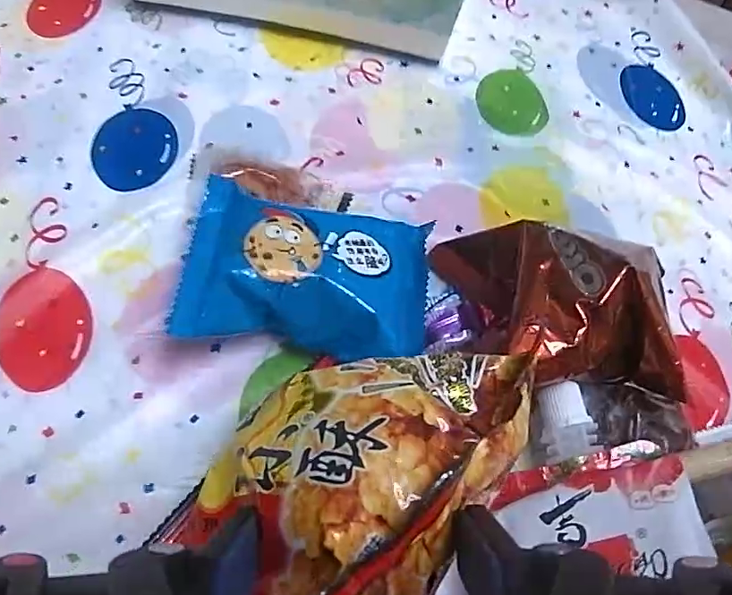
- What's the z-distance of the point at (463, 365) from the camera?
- 0.162 metres.
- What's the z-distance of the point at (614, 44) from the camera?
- 0.359 metres.
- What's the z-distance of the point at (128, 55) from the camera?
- 0.290 metres.
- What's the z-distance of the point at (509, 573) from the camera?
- 0.101 metres.
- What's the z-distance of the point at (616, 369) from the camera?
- 0.222 metres.
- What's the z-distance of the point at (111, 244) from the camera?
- 0.245 metres.
